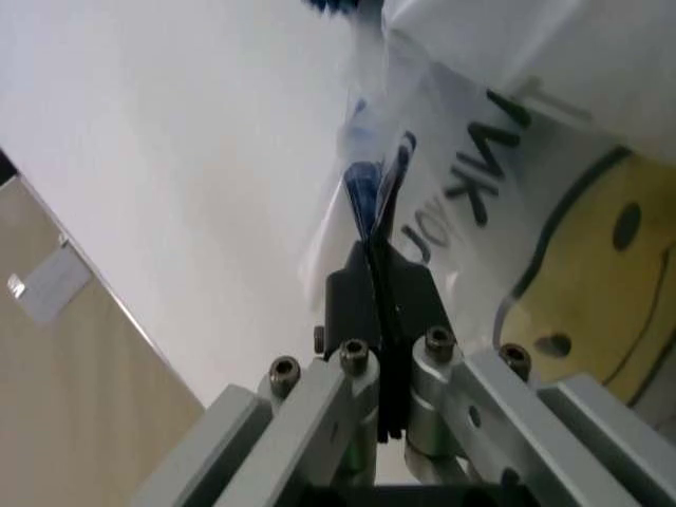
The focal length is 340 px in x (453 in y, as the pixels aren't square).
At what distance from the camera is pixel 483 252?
0.265 meters

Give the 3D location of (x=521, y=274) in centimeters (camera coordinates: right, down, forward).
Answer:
(14.5, 1.1, 26.3)

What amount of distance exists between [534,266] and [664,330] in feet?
0.282

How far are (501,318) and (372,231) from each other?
18.8 centimetres

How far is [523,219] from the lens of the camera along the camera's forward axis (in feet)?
0.814

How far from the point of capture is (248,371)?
629mm

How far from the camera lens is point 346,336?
10.0 centimetres

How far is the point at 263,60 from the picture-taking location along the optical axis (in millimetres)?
325

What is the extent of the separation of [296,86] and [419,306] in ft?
0.832

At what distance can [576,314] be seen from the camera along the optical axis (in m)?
0.255

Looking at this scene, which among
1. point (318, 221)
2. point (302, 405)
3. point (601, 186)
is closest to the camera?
point (302, 405)

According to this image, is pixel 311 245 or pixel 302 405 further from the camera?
pixel 311 245

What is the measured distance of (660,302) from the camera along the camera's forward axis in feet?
0.744

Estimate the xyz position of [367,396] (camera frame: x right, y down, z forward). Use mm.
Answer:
(9, 27, 87)

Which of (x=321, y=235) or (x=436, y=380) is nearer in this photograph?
(x=436, y=380)

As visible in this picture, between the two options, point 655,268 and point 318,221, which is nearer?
point 655,268

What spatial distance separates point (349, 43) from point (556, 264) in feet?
0.662

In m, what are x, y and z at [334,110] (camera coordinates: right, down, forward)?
(0.001, -0.098, 0.308)

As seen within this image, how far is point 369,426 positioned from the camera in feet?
0.295

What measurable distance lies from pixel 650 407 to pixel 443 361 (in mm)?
279

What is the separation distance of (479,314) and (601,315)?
8.3 cm

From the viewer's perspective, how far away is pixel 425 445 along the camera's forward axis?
0.314 feet

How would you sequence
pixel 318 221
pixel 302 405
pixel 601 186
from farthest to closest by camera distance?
pixel 318 221
pixel 601 186
pixel 302 405
